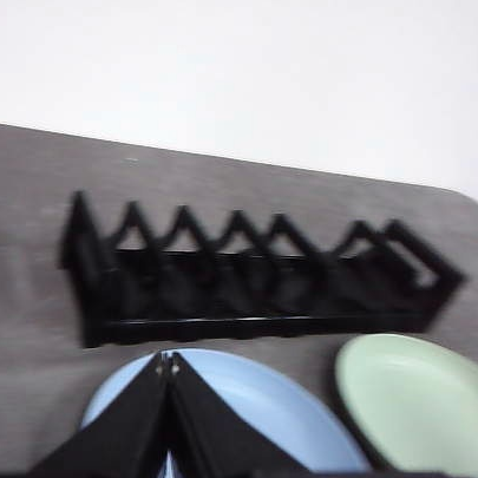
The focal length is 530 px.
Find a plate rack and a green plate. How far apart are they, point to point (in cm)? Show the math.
Plate rack: pixel (253, 287), depth: about 52.5 cm
Green plate: pixel (442, 411), depth: about 48.9 cm
Difference in the image plane: about 19.9 cm
Depth difference = 52.5 - 48.9 = 3.6 cm
Total distance = sqrt(difference in the image plane^2 + depth difference^2) = sqrt(19.9^2 + 3.6^2) = 20.2 cm
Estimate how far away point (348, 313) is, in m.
0.56
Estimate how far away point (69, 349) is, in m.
0.42
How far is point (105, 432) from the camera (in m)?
0.09
